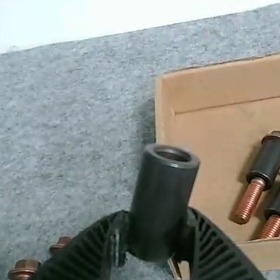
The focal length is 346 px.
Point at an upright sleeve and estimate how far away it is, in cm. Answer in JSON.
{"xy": [162, 200], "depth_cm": 11.3}
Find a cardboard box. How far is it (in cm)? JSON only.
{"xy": [253, 76], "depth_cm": 28.6}
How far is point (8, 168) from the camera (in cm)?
29.5
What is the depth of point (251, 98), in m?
0.300
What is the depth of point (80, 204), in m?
0.255
